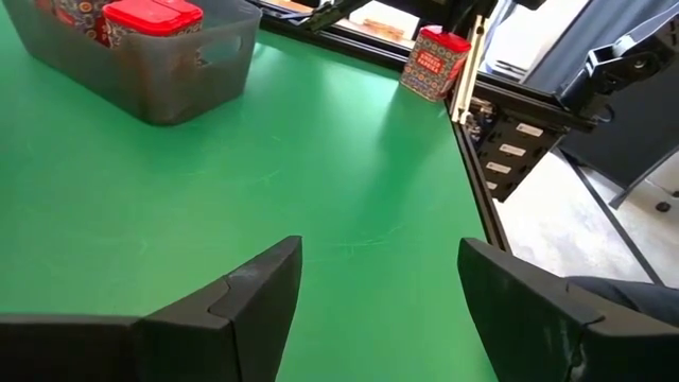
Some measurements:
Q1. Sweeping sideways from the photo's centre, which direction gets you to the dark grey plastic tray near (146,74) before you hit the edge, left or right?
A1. left

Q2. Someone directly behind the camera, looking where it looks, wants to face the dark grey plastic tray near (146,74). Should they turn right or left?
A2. left

